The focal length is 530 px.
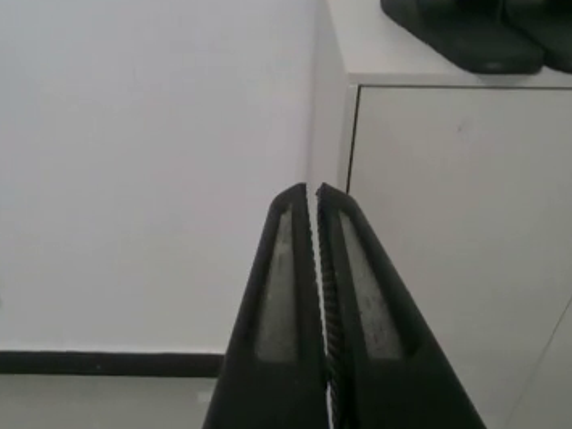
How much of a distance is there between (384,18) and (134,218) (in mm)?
399

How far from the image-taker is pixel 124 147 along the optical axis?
0.593m

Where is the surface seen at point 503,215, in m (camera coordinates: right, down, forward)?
(0.153, 0.001, 0.375)

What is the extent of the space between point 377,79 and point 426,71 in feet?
0.099

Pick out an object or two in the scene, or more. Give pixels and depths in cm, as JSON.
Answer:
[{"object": "cabinet doors", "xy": [514, 229], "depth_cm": 38.5}]

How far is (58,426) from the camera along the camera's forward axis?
2.542 ft

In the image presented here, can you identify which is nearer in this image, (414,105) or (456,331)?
(414,105)

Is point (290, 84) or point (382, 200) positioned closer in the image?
point (382, 200)

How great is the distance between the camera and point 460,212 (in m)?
0.371

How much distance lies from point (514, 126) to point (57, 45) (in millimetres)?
437

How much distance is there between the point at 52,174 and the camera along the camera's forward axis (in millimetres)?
612

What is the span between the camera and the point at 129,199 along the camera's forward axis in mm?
636

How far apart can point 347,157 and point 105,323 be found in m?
0.569

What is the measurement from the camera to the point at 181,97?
1.839 feet

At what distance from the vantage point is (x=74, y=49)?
52.5 centimetres

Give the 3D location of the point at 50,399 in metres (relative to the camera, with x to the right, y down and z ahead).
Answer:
(-0.371, 0.290, 0.801)

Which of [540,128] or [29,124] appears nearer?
[540,128]

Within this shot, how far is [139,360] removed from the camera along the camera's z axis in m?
0.809
